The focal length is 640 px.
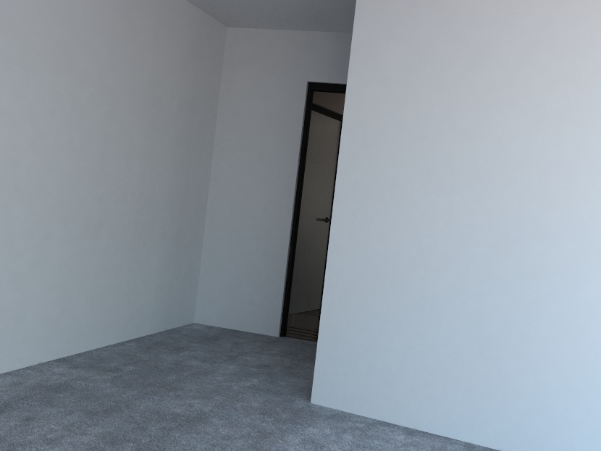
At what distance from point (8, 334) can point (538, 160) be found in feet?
9.70

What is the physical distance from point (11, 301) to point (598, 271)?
3.06 metres

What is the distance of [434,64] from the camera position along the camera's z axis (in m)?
3.27

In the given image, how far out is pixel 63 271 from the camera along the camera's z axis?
4.02 m

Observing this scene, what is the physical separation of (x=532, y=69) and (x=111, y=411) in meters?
2.63

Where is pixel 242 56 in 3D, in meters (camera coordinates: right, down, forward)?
(-0.47, -1.40, 5.40)

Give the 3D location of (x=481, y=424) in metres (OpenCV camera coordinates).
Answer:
(0.90, 0.99, 3.09)

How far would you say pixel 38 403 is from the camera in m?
3.25

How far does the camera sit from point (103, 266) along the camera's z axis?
4357 mm

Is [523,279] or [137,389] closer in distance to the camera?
[523,279]

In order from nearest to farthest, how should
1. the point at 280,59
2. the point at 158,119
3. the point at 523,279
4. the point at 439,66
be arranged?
the point at 523,279 < the point at 439,66 < the point at 158,119 < the point at 280,59

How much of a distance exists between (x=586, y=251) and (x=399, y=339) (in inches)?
41.6

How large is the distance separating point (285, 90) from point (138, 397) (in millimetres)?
2795

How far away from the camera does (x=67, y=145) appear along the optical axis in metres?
3.93

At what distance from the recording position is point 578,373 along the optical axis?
2.87 metres

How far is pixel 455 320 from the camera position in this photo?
3.17 metres

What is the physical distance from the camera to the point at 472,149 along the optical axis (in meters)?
3.15

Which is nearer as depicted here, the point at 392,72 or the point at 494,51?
the point at 494,51

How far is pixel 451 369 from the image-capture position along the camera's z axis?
3.18m

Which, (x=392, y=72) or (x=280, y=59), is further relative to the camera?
(x=280, y=59)

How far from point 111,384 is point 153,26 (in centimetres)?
240

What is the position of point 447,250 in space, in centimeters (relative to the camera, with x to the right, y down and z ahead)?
(75, 13, 321)

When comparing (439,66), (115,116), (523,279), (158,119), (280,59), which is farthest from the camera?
(280,59)
